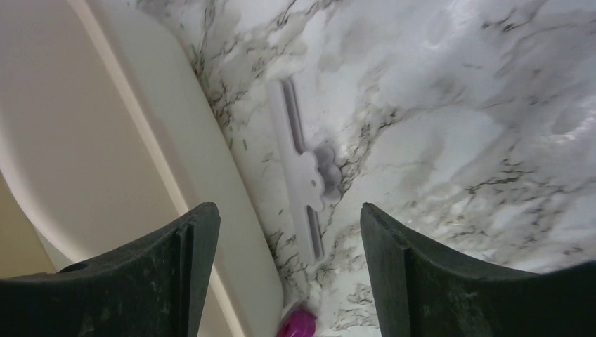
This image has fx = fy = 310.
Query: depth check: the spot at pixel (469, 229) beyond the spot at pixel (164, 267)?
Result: Yep
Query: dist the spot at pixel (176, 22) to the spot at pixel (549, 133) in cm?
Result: About 27.8 centimeters.
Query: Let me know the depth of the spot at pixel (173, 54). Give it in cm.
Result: About 23.4 centimeters.
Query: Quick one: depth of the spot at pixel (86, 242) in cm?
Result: Its depth is about 15.8 centimeters.
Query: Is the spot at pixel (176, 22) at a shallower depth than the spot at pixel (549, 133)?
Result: Nope
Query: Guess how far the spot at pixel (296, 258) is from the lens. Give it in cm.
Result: That's 27.0 centimeters.
